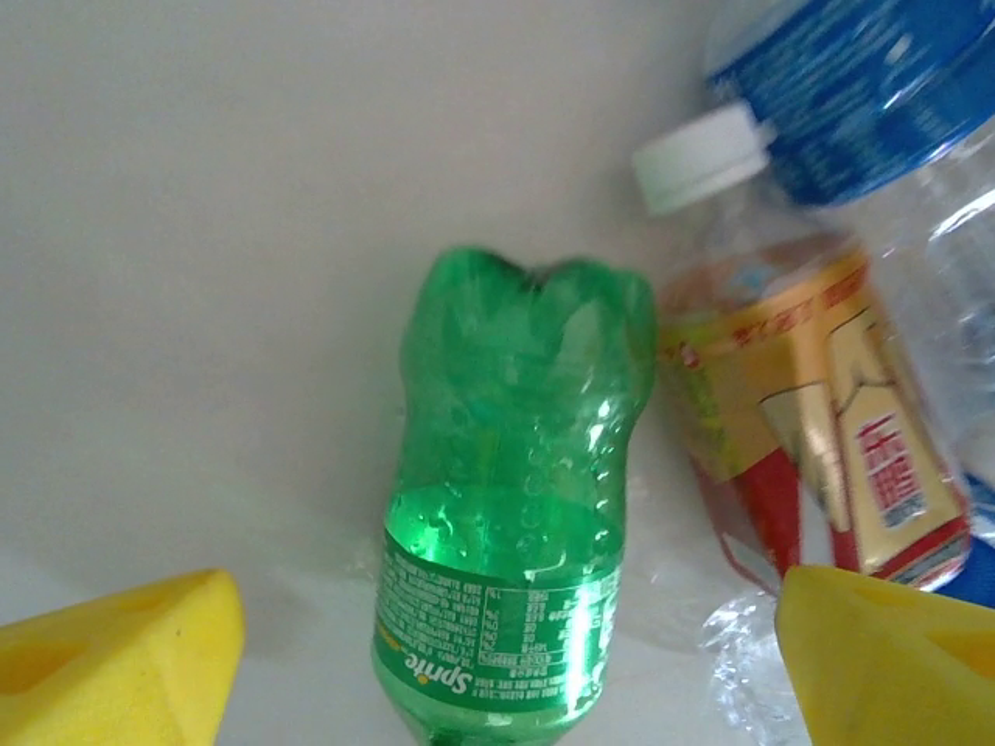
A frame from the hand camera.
Q1. in the photo, which way should the gripper shift sideways to get in line with the blue label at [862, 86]?
A1. right

Q2. Which horizontal direction in the frame leads the green bottle to the blue label?
A2. right

Q3. Which vertical image direction should the gripper follow to keep its distance from the green bottle?
A3. down

Q4. On the screen, which way vertically is the blue label from the green bottle? Up or down?
A4. up

Q5. Would going 3.1 centimetres forward leave the gripper's fingertips short of the green bottle?
A5. yes

